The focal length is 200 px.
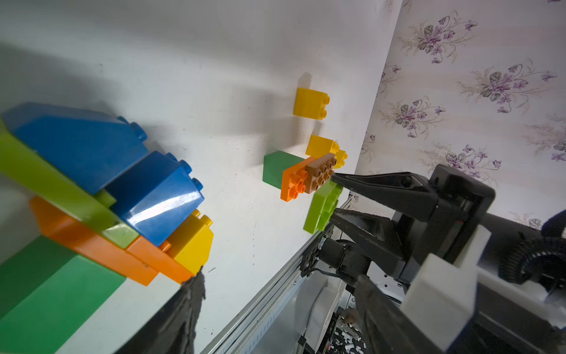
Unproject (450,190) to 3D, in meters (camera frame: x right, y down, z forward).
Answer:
(0.148, 0.012, 0.171)

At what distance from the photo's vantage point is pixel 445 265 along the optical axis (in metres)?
0.118

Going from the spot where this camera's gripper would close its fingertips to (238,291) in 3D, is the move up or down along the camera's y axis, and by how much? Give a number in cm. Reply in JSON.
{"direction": "down", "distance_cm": 10.4}

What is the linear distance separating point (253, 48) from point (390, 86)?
669 millimetres

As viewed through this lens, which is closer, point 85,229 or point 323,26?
point 85,229

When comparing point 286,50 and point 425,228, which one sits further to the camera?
point 286,50

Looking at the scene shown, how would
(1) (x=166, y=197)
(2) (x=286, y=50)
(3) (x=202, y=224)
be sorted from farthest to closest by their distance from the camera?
1. (2) (x=286, y=50)
2. (3) (x=202, y=224)
3. (1) (x=166, y=197)

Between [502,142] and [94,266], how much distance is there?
2.857 ft

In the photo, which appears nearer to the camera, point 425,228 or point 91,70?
point 91,70

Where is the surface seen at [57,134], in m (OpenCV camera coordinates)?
(-0.082, -0.014, 0.073)

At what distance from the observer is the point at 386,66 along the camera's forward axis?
670mm

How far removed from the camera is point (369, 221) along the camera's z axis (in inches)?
9.36

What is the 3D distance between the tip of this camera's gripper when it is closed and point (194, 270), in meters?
0.088

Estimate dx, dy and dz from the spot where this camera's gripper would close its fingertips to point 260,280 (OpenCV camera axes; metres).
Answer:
(-0.031, 0.114, 0.235)

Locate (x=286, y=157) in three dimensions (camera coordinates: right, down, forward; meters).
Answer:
(0.008, -0.019, 0.238)

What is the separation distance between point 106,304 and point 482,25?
35.75 inches

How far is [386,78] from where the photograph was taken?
2.224 feet

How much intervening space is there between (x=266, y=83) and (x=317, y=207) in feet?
0.409

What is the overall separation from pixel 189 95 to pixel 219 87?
0.091 ft

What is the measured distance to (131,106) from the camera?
11.4 cm

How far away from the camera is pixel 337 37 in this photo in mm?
297

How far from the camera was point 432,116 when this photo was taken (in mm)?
633

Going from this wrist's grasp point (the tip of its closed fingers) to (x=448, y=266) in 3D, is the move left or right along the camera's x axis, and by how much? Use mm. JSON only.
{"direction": "right", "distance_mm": 100}

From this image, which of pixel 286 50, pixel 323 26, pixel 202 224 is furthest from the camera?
pixel 323 26

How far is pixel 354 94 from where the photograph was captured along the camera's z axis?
446mm

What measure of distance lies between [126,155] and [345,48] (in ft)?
1.176

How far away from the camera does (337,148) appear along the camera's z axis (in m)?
0.316
